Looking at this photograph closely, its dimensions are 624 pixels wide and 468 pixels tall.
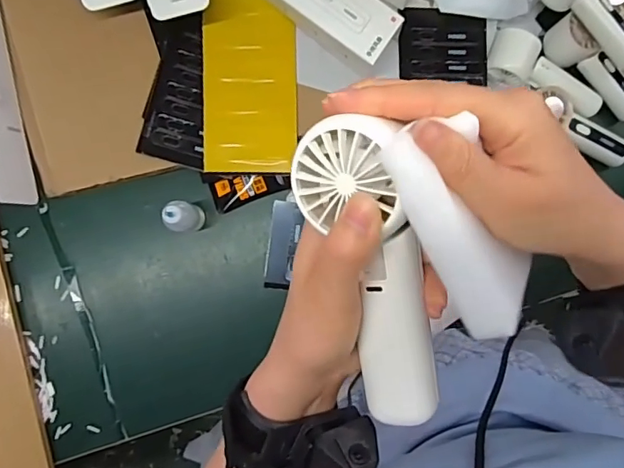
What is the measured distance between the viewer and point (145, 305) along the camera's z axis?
0.64 m

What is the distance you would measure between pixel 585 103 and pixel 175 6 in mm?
495

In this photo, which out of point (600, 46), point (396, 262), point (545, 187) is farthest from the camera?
point (600, 46)

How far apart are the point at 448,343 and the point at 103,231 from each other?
0.43 meters

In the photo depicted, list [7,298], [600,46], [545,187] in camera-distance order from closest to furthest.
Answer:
[545,187], [600,46], [7,298]

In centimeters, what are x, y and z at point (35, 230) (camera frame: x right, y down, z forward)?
(-32.5, -0.3, 64.1)

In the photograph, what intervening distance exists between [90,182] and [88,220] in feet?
0.17

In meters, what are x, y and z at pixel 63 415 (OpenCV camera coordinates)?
(-0.296, 0.223, 0.636)

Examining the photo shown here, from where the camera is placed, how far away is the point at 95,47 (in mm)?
591

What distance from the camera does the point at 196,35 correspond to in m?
0.60

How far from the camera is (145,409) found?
633 millimetres

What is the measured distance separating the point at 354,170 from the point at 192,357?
50.3cm

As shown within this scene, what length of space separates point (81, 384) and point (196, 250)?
0.21 meters

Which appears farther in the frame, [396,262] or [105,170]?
[105,170]

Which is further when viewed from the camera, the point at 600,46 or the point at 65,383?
the point at 65,383

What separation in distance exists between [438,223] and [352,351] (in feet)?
0.29

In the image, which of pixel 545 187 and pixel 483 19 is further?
pixel 483 19

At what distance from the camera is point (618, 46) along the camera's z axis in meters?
0.55

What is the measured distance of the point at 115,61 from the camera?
1.955ft

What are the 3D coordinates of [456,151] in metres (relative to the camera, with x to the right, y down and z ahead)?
(0.057, -0.032, 0.188)

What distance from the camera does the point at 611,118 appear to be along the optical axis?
62.1 centimetres

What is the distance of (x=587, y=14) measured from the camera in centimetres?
55.6

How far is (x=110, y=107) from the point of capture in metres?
0.60
